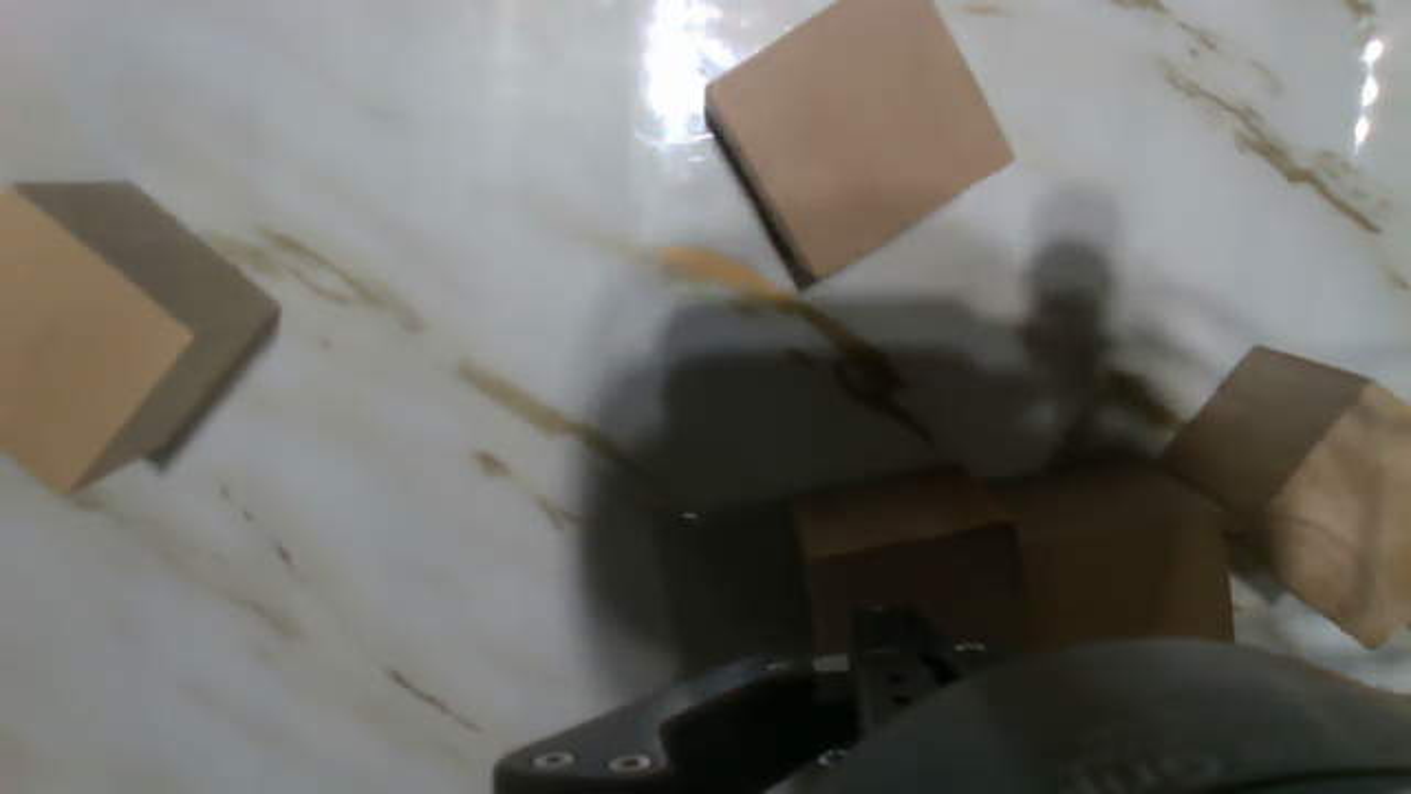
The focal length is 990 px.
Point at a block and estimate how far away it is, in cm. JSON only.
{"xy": [135, 318], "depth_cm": 26.0}
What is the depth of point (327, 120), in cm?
30.7
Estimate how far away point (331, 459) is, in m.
0.328
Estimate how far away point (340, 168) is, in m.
0.310
